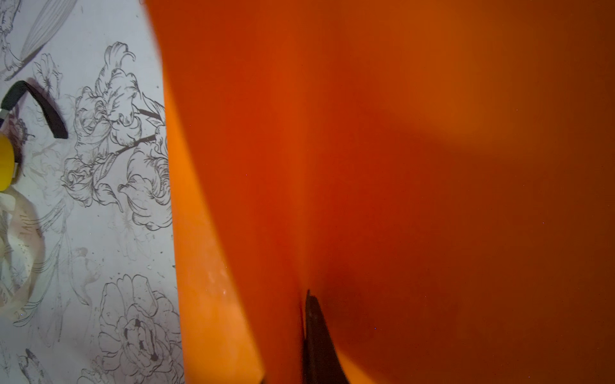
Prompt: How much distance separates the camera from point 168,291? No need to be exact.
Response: Estimated at 17 cm.

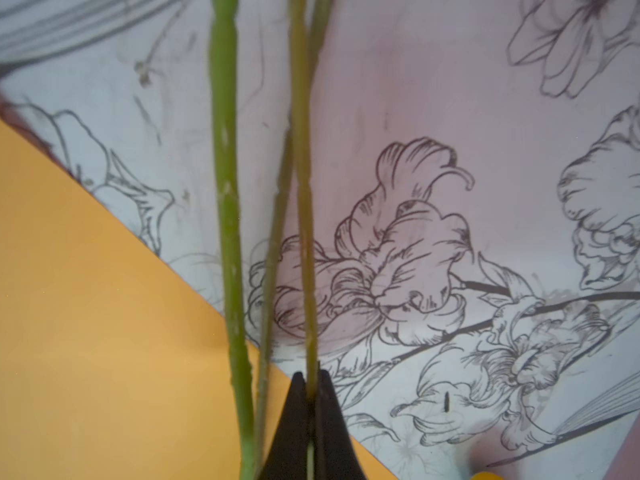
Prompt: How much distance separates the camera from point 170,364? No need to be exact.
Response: Estimated at 9 cm.

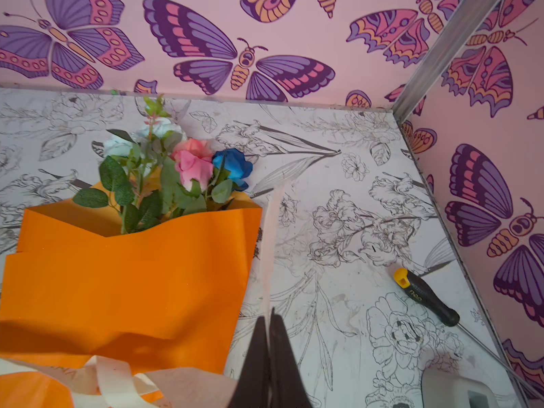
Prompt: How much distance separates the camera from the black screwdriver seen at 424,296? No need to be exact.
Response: Estimated at 33 cm.

